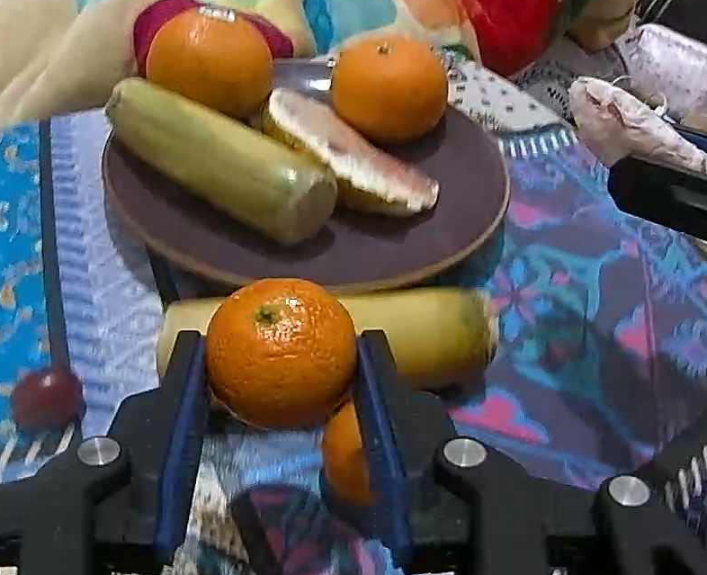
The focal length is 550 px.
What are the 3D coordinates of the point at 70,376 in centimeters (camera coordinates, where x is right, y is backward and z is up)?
(-9.2, -16.5, -3.2)

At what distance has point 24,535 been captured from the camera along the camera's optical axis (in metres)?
0.056

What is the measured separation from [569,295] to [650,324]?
4.6 cm

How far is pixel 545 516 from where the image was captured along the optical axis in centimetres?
7.2

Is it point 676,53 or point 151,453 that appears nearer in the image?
point 151,453

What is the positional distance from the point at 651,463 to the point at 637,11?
111.2cm

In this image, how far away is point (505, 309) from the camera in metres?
0.232

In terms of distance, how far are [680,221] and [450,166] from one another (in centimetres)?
15.4

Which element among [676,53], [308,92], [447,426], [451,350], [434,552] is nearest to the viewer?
[434,552]

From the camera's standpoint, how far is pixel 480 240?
0.726 feet

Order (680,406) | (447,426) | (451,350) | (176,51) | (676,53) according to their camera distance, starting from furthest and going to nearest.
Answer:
(676,53) → (176,51) → (680,406) → (451,350) → (447,426)

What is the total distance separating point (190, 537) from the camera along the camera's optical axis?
14.9 cm

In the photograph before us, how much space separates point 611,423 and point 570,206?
0.448ft

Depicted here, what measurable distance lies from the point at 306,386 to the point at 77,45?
42.9 centimetres

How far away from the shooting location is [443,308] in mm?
187

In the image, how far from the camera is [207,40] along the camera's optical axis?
24.5 centimetres

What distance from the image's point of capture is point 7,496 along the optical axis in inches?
2.57

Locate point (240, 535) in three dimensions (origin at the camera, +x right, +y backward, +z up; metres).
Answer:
(-0.031, -0.153, -0.076)

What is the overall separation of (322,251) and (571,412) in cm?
12.1

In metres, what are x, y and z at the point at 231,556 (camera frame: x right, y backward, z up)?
(-0.033, -0.147, -0.081)

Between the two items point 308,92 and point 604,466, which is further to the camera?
point 308,92

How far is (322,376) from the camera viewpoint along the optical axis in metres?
0.111

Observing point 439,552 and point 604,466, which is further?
point 604,466
